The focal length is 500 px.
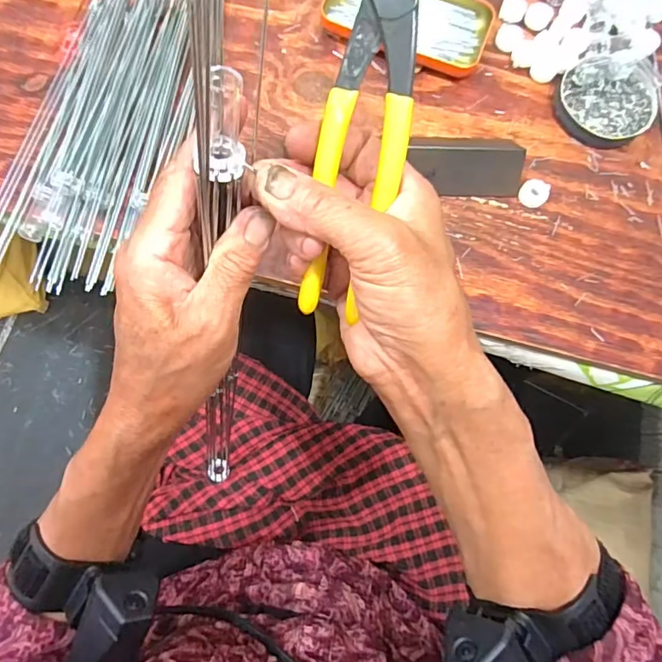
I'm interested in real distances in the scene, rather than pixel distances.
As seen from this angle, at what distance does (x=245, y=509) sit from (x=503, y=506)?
1.009 feet

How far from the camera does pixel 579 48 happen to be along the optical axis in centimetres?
45.7

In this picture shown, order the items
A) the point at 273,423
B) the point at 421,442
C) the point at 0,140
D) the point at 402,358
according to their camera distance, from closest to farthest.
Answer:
the point at 402,358 < the point at 421,442 < the point at 0,140 < the point at 273,423

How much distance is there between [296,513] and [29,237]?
1.190 ft

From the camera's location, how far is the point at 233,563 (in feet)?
1.429

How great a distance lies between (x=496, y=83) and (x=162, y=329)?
1.275 feet

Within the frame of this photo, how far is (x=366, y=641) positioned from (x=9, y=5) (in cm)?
59.6

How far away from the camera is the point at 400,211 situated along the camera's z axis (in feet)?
0.754

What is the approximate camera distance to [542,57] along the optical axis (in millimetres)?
457

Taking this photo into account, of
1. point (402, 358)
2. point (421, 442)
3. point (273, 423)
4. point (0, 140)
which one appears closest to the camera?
point (402, 358)

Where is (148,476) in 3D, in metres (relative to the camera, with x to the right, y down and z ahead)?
(-0.099, 0.079, 0.270)

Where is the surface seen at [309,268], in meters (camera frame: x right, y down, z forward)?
(-0.011, -0.031, 0.249)

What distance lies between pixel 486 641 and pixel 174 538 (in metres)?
0.328

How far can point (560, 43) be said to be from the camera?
45.9cm

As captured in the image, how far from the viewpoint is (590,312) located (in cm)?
41.0

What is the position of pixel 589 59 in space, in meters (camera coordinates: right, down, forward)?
(0.225, -0.238, 0.450)

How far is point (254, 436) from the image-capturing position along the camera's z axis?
0.524 m

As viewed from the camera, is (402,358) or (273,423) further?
(273,423)

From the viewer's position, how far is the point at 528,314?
1.338ft

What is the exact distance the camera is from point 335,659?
1.015ft

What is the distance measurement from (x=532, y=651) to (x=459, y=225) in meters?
0.294

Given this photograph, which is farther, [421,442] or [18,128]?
[18,128]

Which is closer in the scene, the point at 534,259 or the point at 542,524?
the point at 542,524
